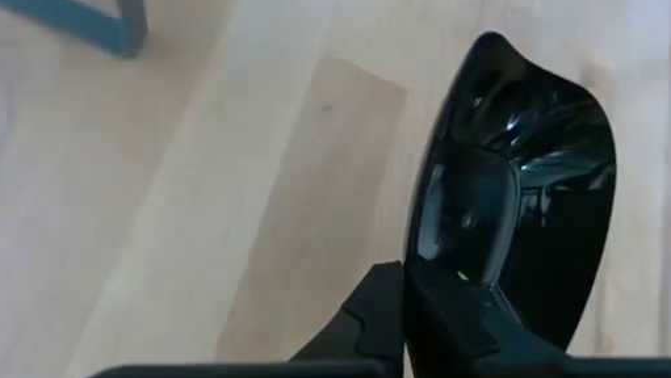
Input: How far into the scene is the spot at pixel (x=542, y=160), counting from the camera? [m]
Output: 0.127m
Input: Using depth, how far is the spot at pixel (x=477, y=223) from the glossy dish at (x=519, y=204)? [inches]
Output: 0.7in
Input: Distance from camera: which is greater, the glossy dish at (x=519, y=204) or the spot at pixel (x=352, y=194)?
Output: The spot at pixel (x=352, y=194)
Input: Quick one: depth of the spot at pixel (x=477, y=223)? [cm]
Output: 11.8cm
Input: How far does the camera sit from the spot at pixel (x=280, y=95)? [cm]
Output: 19.9cm
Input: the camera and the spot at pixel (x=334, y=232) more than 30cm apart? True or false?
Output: False
